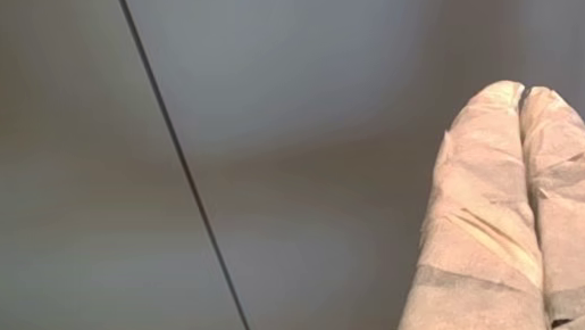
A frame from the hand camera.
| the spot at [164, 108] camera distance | 24.5 in |
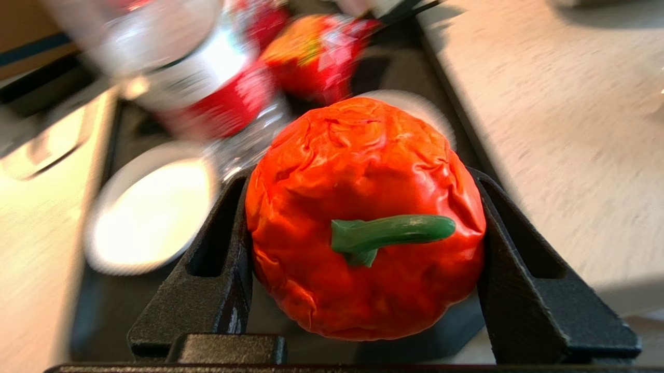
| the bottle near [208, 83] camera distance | 7.3 in |
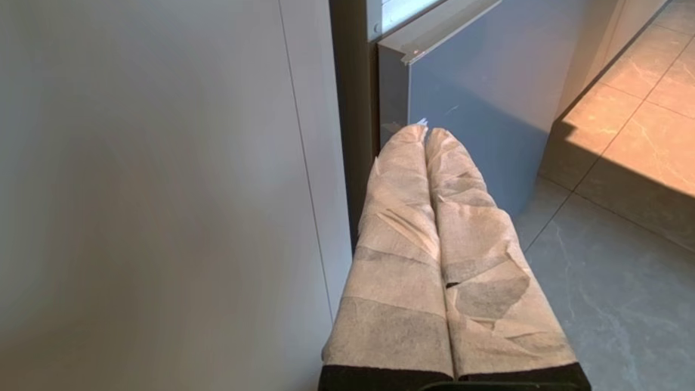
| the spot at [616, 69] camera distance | 69.0 in |
